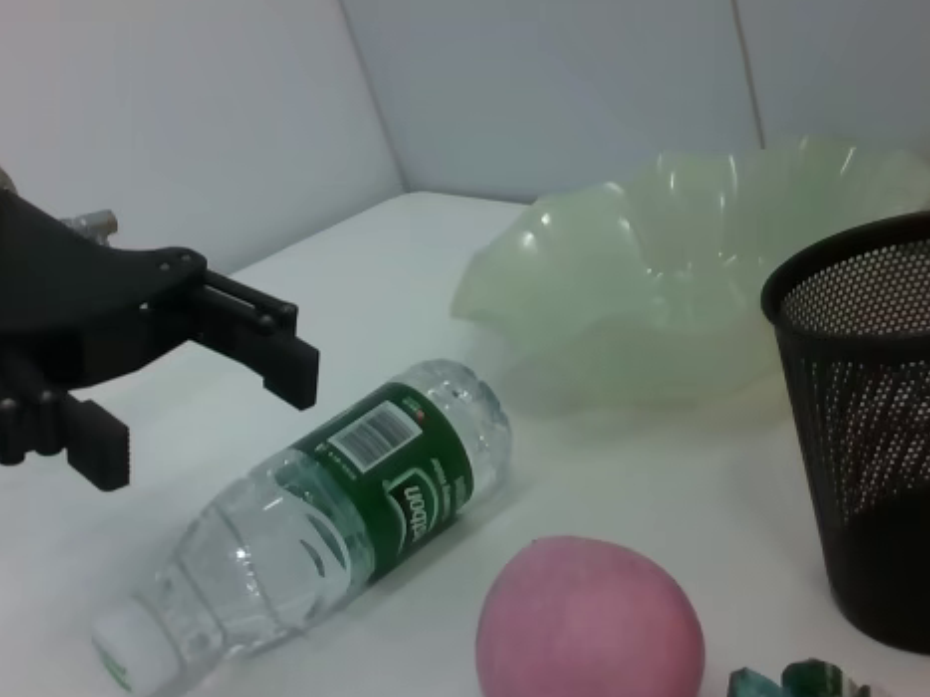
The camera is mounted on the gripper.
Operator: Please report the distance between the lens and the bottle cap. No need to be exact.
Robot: I'd say 16 in.
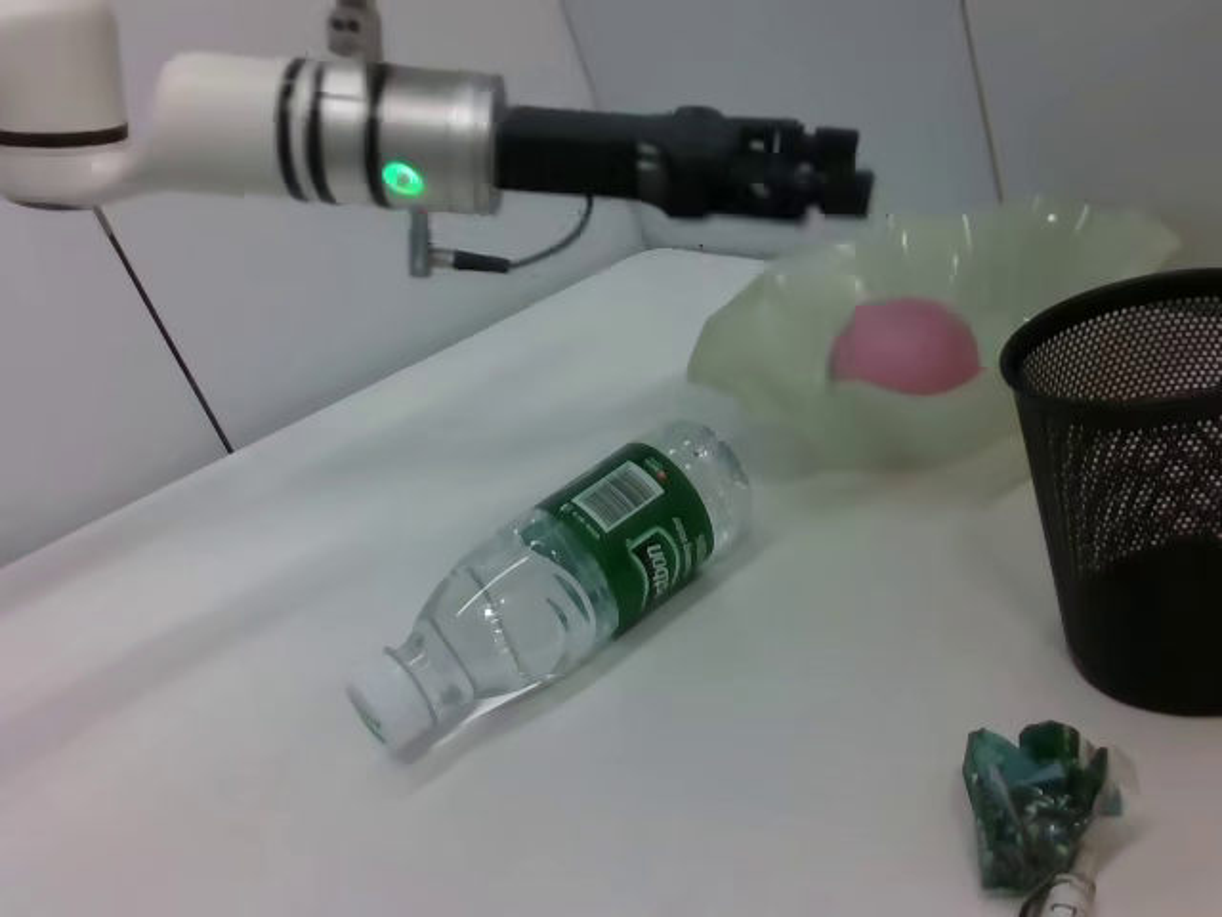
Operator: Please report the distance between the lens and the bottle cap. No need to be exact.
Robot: I'd say 16 in.
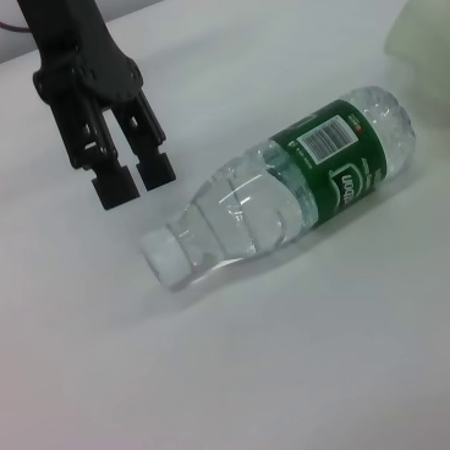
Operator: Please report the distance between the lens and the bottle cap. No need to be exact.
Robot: I'd say 16 in.
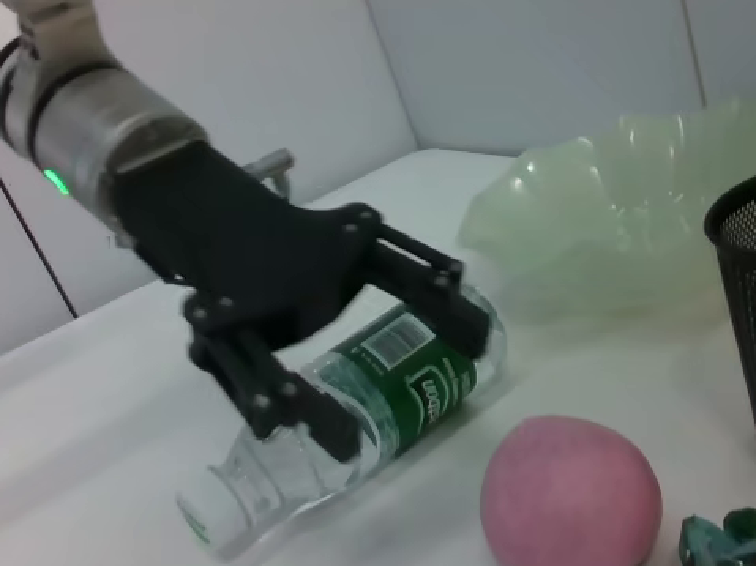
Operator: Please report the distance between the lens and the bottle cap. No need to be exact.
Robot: I'd say 17 in.
